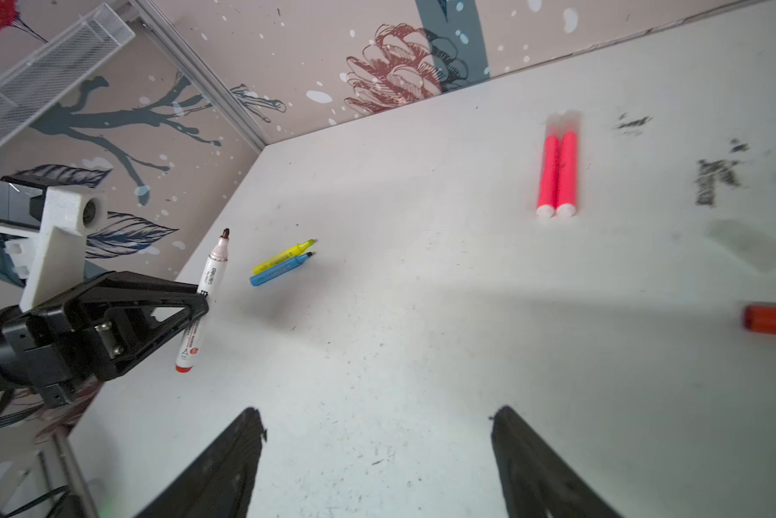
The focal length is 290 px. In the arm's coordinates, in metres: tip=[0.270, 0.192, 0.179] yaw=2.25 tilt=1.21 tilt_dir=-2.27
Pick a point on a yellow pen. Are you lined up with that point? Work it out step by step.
Yellow pen: at (294, 251)
Spot straight below the gripper: (481, 472)
Error right in the image: about -0.219 m
Error up in the image: about 0.276 m
Image right, in the arm's axes = (cos(yaw), sin(yaw)) = (cos(2.25), sin(2.25)) = (-0.628, 0.778)
Image up, in the arm's axes = (-sin(yaw), cos(yaw)) = (-0.778, -0.628)
Move = error right * image right + error up * image up = -0.219 * (-0.628, 0.778) + 0.276 * (-0.778, -0.628) = (-0.077, -0.344) m
Target = tip + move = (0.270, 0.192) + (-0.077, -0.344) = (0.193, -0.152) m
Distance to move = sqrt((-0.077)^2 + (-0.344)^2) = 0.353 m
Lined up (within 0.02 m)? 0.353 >= 0.02, so no
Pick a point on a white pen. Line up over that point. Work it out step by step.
White pen: at (217, 260)
Spot straight below the gripper: (481, 472)
Error right in the image: about -0.172 m
Error up in the image: about 0.145 m
Image right, in the arm's axes = (cos(yaw), sin(yaw)) = (cos(2.25), sin(2.25)) = (-0.628, 0.778)
Image up, in the arm's axes = (-sin(yaw), cos(yaw)) = (-0.778, -0.628)
Move = error right * image right + error up * image up = -0.172 * (-0.628, 0.778) + 0.145 * (-0.778, -0.628) = (-0.005, -0.225) m
Target = tip + move = (0.270, 0.192) + (-0.005, -0.225) = (0.265, -0.033) m
Distance to move = sqrt((-0.005)^2 + (-0.225)^2) = 0.225 m
Lined up before moving (within 0.02 m)? 0.225 >= 0.02, so no
